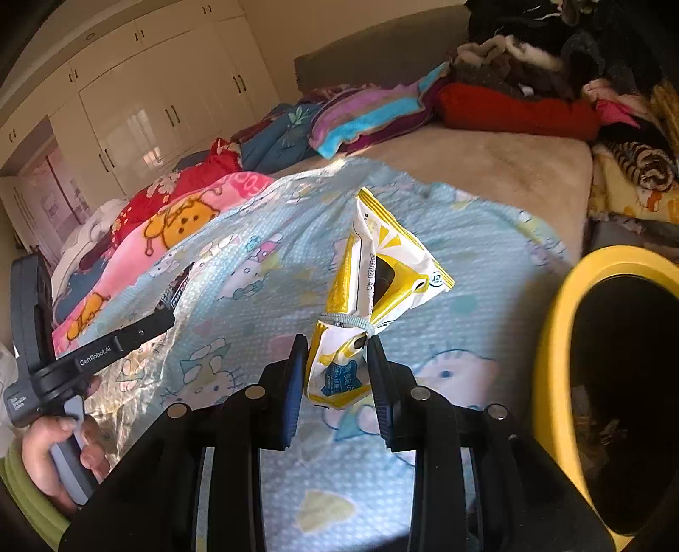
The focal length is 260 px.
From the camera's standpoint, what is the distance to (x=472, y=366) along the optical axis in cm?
15.9

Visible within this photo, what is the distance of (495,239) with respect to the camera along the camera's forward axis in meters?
0.224

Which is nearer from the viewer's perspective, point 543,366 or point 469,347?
point 543,366

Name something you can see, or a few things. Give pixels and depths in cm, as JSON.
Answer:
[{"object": "blanket", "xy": [255, 272], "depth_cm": 34.2}, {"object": "yellow-rimmed trash bin", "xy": [552, 340], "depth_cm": 11.5}]

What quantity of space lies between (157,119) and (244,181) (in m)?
2.358

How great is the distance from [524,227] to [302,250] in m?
0.276

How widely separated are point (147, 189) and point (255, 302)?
33.59 inches

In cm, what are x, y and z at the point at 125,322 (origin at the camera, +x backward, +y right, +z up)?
(-37.3, -40.6, -8.3)

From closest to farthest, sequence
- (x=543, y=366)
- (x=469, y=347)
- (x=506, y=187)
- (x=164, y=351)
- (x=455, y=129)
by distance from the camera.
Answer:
(x=543, y=366) < (x=469, y=347) < (x=164, y=351) < (x=506, y=187) < (x=455, y=129)

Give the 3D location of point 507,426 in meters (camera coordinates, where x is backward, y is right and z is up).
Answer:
(-0.057, 0.052, -0.045)

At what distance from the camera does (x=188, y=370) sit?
0.779 ft

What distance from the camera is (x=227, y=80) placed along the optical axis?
6.520 ft

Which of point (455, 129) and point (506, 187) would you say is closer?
point (506, 187)

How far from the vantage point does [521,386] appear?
0.476ft

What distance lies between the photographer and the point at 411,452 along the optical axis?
0.132m

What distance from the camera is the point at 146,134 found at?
1728 mm

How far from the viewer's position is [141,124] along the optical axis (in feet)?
5.382

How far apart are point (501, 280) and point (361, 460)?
0.181 m
